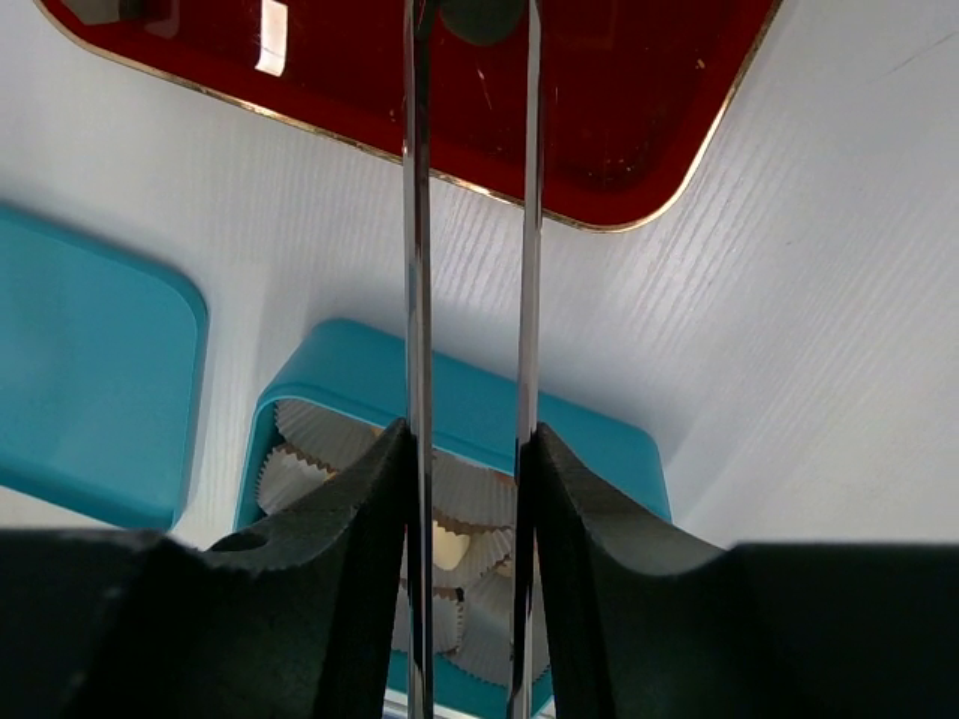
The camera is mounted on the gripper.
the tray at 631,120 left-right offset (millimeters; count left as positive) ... -56
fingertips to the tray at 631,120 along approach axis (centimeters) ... 11.8
